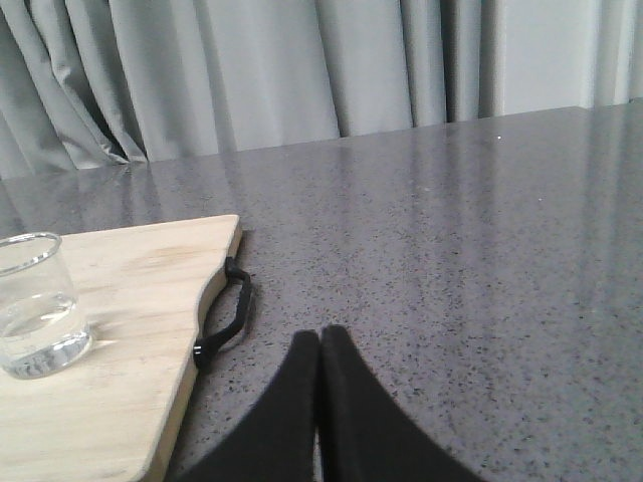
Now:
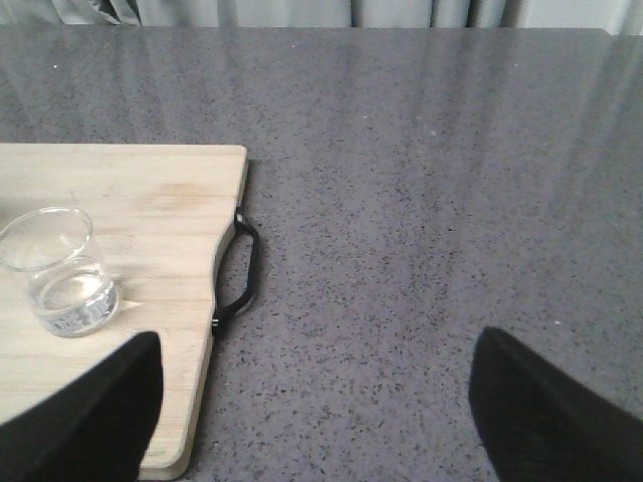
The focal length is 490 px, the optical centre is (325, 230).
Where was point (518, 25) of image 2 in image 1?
[495, 115]
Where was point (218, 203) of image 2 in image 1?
[207, 255]
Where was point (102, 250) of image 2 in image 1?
[82, 305]
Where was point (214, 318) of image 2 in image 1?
[196, 345]
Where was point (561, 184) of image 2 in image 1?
[566, 206]
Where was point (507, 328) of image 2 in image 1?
[537, 323]
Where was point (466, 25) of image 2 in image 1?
[447, 121]
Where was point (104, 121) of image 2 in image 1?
[105, 223]
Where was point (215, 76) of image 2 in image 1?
[213, 182]
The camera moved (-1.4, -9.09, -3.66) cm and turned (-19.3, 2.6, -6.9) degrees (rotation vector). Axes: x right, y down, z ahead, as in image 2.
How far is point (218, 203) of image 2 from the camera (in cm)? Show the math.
Same point in image 1: (207, 255)
Lens distortion: small
With the camera's turn undone = (207, 255) rotated by (19.3, -2.6, 6.9) degrees = (185, 69)
Shift in y = 69 - 203 = -134 px
Pixels from centre = 69 - 230 = -161 px
Depth = (focal length × move down - pixels from centre × move ahead) / shift = (490 × (-9.09) - (-161) × (-3.66)) / (-134) = (-4454.1 - 589.26) / (-134) = -5043.36 / (-134) = 37.6 cm
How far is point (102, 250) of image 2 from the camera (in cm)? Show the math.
Same point in image 1: (82, 305)
Lens distortion: small
With the camera's turn undone = (82, 305) rotated by (19.3, -2.6, 6.9) degrees = (52, 106)
Shift in y = 106 - 250 = -144 px
Pixels from centre = 106 - 230 = -124 px
Depth = (focal length × move down - pixels from centre × move ahead) / shift = (490 × (-9.09) - (-124) × (-3.66)) / (-144) = (-4454.1 - 453.84) / (-144) = -4907.94 / (-144) = 34.1 cm
